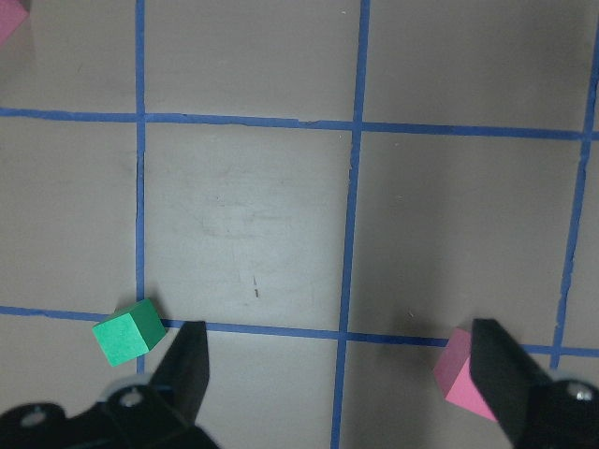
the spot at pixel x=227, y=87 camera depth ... 47.3 cm
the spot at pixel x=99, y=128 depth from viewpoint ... 48.9 cm
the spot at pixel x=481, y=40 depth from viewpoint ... 44.8 cm
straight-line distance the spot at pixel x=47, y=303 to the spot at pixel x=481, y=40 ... 57.0 cm
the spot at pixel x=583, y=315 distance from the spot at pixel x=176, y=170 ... 47.7 cm
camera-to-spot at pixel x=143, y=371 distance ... 52.6 cm
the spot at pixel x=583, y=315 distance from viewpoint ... 47.8 cm
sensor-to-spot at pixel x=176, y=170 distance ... 48.9 cm
